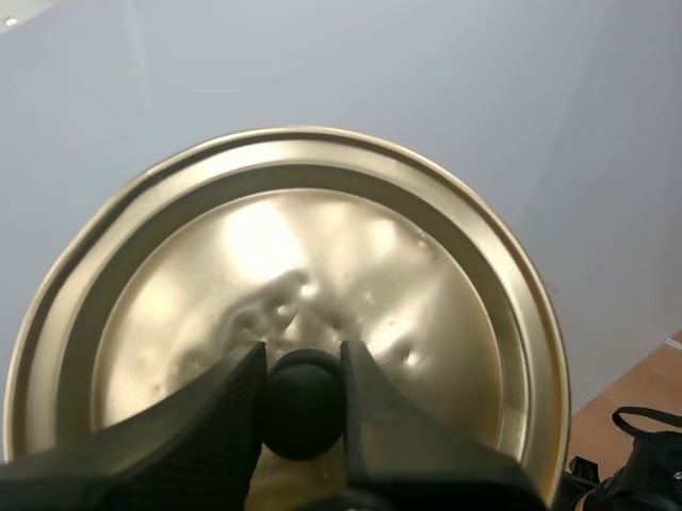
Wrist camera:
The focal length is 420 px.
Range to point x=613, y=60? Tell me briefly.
Close to 51.9 centimetres.
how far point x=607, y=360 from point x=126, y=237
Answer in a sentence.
The distance is about 71.1 centimetres.
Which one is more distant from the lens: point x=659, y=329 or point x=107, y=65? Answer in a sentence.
That's point x=659, y=329.
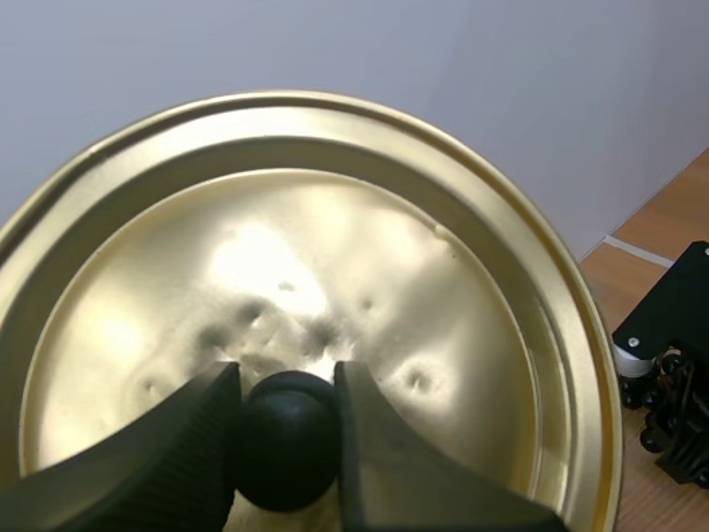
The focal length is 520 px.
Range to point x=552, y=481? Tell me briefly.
Close to 13.7 centimetres.
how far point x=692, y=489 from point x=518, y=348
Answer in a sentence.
The distance is about 41.1 centimetres.
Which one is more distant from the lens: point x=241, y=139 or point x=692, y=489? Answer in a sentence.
That's point x=692, y=489.
